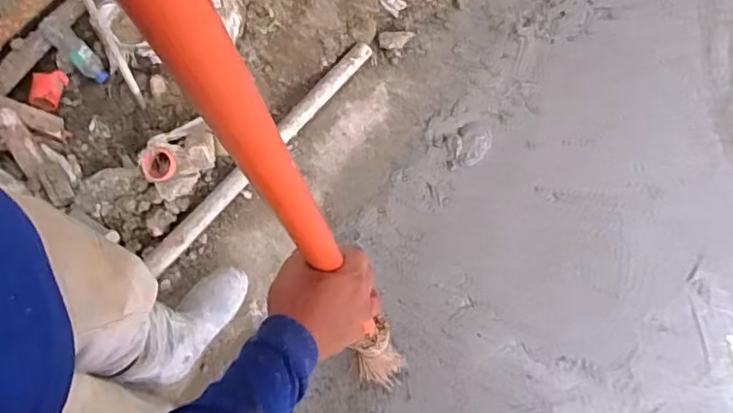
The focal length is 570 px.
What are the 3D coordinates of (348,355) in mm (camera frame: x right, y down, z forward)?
(-46, 348, 1354)

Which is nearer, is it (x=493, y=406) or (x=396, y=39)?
(x=493, y=406)

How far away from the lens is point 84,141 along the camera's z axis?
136.1 cm

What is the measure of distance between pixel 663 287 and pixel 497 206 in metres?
0.451

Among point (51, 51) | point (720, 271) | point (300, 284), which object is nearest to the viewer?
point (300, 284)

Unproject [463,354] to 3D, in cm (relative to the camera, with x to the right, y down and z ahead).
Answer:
(23.1, 35.5, 141.0)

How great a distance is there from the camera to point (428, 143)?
1.527m

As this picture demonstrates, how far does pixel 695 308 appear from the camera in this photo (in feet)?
4.872

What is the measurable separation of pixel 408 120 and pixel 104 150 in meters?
0.789

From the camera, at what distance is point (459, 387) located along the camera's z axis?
1.387 meters

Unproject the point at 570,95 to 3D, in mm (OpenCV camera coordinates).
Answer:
(557, -306, 1593)

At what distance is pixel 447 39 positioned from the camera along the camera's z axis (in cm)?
161.1

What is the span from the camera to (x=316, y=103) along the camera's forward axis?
57.39 inches

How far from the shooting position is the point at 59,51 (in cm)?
136.7

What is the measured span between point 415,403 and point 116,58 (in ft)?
3.637

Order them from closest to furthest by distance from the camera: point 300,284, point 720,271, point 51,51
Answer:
point 300,284 → point 51,51 → point 720,271

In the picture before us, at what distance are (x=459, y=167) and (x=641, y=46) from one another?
0.651m

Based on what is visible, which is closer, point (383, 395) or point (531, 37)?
point (383, 395)

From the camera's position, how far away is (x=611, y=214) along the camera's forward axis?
1515mm

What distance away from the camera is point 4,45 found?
4.279 feet

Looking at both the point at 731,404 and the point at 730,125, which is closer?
the point at 731,404

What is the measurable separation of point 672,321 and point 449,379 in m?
0.582

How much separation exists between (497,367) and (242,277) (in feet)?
2.128
